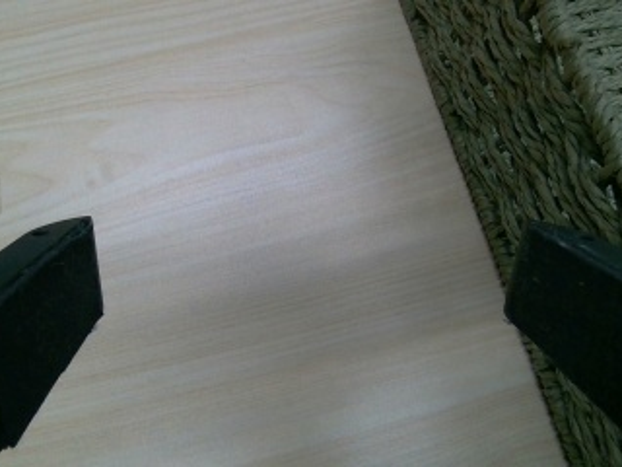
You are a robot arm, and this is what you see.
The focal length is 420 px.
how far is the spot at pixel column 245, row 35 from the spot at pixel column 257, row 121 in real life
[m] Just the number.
0.048

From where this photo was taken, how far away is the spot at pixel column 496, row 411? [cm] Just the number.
17.2

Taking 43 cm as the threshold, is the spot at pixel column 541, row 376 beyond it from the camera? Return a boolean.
False

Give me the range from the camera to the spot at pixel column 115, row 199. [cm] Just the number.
18.0

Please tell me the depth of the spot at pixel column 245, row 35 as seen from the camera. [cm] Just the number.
20.7

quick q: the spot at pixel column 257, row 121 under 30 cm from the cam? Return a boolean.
True

